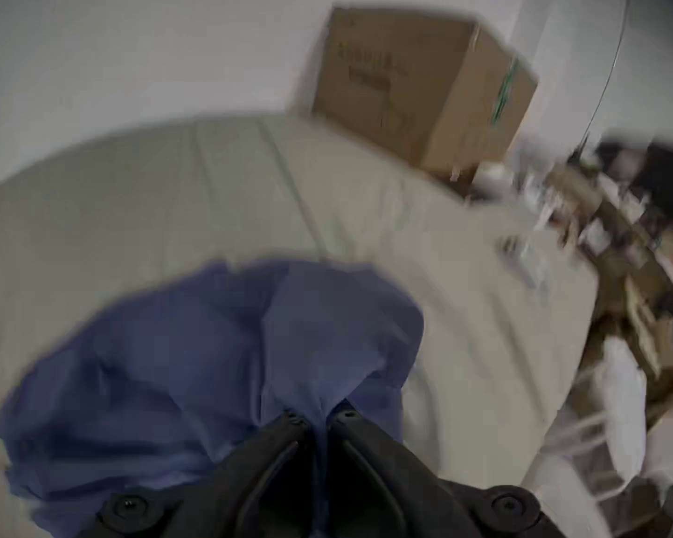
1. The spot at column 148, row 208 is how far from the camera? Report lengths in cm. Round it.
Maybe 34 cm.
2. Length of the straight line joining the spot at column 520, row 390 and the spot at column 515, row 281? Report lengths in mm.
I'd say 237 mm.
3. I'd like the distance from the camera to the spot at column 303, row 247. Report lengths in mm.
Roughly 349 mm.
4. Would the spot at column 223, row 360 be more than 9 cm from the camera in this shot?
Yep.
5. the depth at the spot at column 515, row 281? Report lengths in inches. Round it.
The camera is 17 in from the spot at column 515, row 281.
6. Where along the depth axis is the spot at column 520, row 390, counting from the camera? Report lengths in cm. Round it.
26 cm.
